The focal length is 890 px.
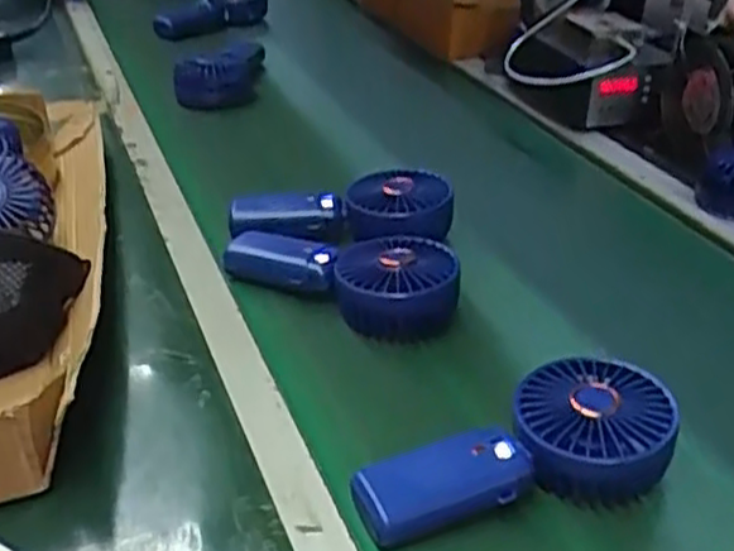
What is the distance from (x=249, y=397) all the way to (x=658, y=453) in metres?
0.241

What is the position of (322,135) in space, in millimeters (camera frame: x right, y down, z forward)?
(-52, -165, 1054)

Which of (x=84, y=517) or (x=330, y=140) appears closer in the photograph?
(x=84, y=517)

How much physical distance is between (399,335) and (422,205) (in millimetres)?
153

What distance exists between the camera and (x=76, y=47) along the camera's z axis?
3.071 feet

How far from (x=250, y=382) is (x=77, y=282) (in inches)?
5.33

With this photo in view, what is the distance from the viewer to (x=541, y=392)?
511mm

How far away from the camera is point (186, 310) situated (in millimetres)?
616

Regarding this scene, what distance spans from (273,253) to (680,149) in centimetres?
50.3

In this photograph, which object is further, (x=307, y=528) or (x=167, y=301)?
(x=167, y=301)

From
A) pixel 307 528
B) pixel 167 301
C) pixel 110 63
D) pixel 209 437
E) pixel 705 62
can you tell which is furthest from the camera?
pixel 110 63

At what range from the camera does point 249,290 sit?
0.684m

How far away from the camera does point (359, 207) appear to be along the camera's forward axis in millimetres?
727

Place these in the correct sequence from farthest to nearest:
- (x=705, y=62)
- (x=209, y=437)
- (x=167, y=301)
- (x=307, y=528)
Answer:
(x=705, y=62) > (x=167, y=301) > (x=209, y=437) > (x=307, y=528)

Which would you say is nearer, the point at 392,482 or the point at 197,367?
the point at 392,482

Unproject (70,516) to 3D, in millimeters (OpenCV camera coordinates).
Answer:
(-156, 126, 466)

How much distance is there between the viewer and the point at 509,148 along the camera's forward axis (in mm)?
845

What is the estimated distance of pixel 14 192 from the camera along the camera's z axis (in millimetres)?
645

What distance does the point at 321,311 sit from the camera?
66.1 cm

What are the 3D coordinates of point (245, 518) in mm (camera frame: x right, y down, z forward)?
(-63, 126, 461)

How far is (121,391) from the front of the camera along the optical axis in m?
0.559

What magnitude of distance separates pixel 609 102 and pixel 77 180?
1.752 feet

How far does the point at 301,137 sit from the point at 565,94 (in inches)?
12.19
